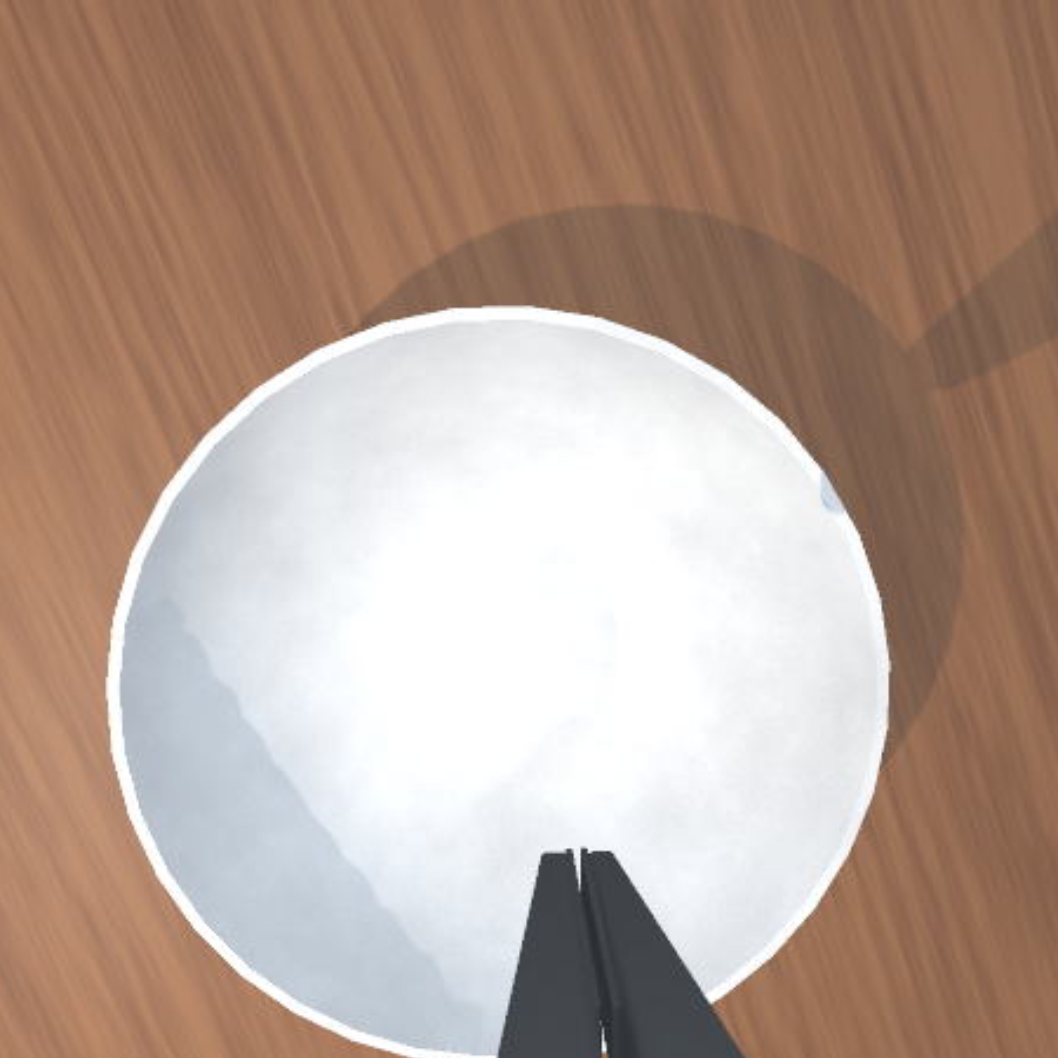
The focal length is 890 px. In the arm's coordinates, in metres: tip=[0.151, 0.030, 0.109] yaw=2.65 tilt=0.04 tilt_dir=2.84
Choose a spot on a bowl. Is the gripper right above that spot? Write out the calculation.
Bowl: at (492, 666)
Spot straight below the gripper: (516, 640)
Error right in the picture ≈ -0.008 m
Error up in the picture ≈ -0.009 m
Picture right, in the arm's axes = (cos(yaw), sin(yaw)) = (cos(2.65), sin(2.65)) = (-0.882, 0.472)
Picture up, in the arm's axes = (-sin(yaw), cos(yaw)) = (-0.472, -0.882)
Move = error right * picture right + error up * picture up = -0.008 * (-0.882, 0.472) + (-0.009) * (-0.472, -0.882) = (0.011, 0.004) m
Target = tip + move = (0.151, 0.030) + (0.011, 0.004) = (0.162, 0.034) m
Length of the move = sqrt(0.011^2 + 0.004^2) = 0.012 m
Lined up (within 0.02 m)? 0.012 < 0.02, so yes
